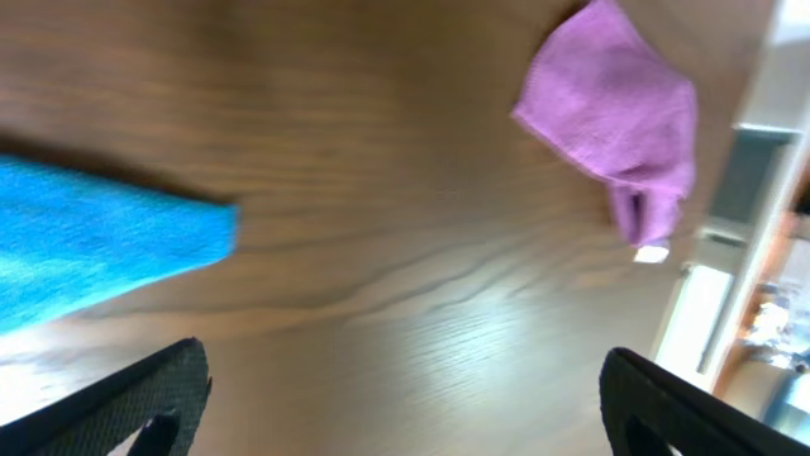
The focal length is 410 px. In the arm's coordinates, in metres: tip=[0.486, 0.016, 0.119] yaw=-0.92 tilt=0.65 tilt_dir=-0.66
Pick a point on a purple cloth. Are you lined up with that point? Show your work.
Purple cloth: pixel (609, 103)
Where the gripper would land if lowered vertically: (244, 240)
Offset right in the image: about 0.230 m
Offset up in the image: about 0.066 m
Image right, in the arm's axes = (cos(yaw), sin(yaw)) = (cos(-0.92), sin(-0.92)) = (0.606, -0.796)
Image up, in the arm's axes = (-sin(yaw), cos(yaw)) = (0.796, 0.606)
Move = offset right * image right + offset up * image up = 0.230 * (0.606, -0.796) + 0.066 * (0.796, 0.606) = (0.192, -0.143) m
Goal = tip + move = (0.486, 0.016) + (0.192, -0.143) = (0.678, -0.127) m
Length of the move = sqrt(0.192^2 + (-0.143)^2) = 0.239 m
Lined up (within 0.02 m)? 0.239 >= 0.02, so no
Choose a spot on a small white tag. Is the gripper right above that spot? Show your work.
Small white tag: pixel (651, 253)
Where the gripper would land if lowered vertically: (244, 240)
Offset right in the image: about 0.381 m
Offset up in the image: about -0.075 m
Image right, in the arm's axes = (cos(yaw), sin(yaw)) = (cos(-0.92), sin(-0.92)) = (0.606, -0.796)
Image up, in the arm's axes = (-sin(yaw), cos(yaw)) = (0.796, 0.606)
Move = offset right * image right + offset up * image up = 0.381 * (0.606, -0.796) + (-0.075) * (0.796, 0.606) = (0.171, -0.349) m
Goal = tip + move = (0.486, 0.016) + (0.171, -0.349) = (0.657, -0.333) m
Length of the move = sqrt(0.171^2 + (-0.349)^2) = 0.389 m
Lined up (within 0.02 m)? 0.389 >= 0.02, so no
